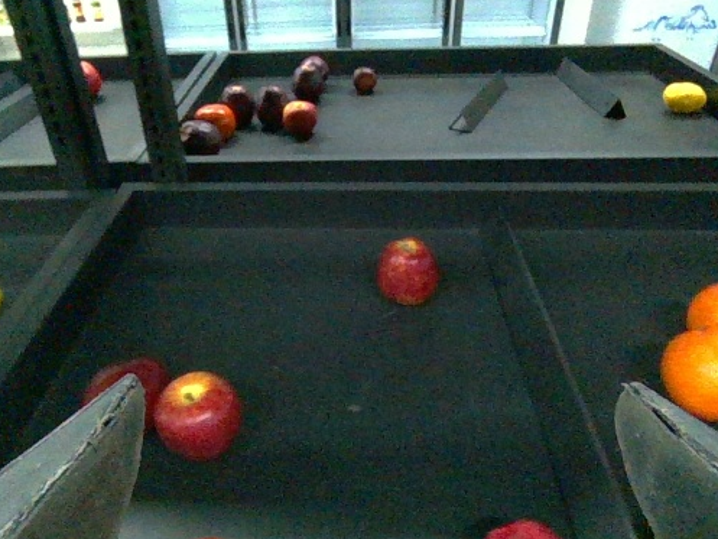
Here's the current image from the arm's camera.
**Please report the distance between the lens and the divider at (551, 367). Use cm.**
As far as I can tell, the divider at (551, 367) is 60.3 cm from the camera.

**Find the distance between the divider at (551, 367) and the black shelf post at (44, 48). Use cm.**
The direct distance between the divider at (551, 367) and the black shelf post at (44, 48) works out to 79.5 cm.

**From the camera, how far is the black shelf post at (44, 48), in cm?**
The camera sees the black shelf post at (44, 48) at a depth of 79.7 cm.

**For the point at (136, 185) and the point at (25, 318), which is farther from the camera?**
Comparing the point at (25, 318) and the point at (136, 185), the more distant object is the point at (136, 185).

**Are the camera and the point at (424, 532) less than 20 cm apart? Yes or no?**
no

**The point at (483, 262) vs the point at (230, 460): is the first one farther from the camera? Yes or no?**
yes

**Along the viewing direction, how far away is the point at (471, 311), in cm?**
As far as I can tell, the point at (471, 311) is 76.7 cm from the camera.

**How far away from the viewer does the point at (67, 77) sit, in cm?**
The camera sees the point at (67, 77) at a depth of 84.9 cm.

